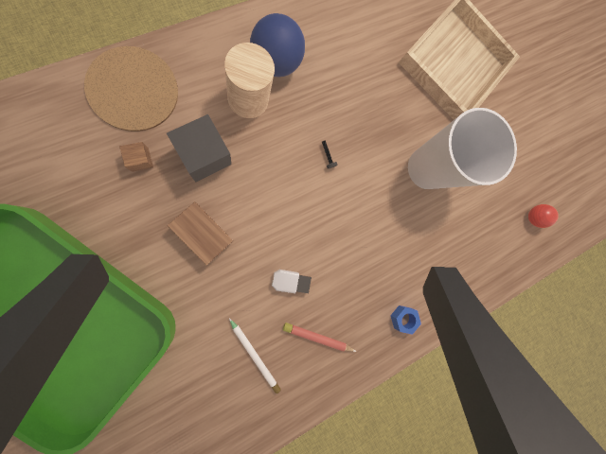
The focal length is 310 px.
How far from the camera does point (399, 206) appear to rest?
436mm

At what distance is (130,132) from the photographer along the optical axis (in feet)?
1.22

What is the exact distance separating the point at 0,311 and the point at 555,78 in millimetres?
818

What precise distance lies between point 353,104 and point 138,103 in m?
0.27

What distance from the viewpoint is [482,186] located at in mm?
465

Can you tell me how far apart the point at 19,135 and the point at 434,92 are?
1.709 feet

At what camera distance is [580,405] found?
145.1 cm

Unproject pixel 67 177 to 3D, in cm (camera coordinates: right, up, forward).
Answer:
(-26.9, 5.7, 35.7)

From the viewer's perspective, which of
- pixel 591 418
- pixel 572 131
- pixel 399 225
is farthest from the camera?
pixel 591 418

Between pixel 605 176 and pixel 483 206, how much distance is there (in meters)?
0.24

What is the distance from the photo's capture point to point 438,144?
0.36 metres

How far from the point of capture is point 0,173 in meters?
0.34

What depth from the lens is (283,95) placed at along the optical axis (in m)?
0.41

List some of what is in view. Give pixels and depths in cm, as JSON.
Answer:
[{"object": "bolt", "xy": [329, 156], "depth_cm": 41.0}, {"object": "block", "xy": [200, 233], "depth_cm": 35.9}, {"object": "plug", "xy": [291, 282], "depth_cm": 38.7}, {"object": "pen", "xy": [255, 357], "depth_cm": 38.0}, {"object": "cylinder", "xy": [248, 78], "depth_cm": 32.7}, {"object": "cube", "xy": [200, 148], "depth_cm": 33.9}]

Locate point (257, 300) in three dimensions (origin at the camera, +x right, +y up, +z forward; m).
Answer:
(-0.058, -0.092, 0.392)

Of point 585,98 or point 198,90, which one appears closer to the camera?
point 198,90

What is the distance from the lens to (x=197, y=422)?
0.37 m

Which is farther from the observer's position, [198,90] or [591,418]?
[591,418]
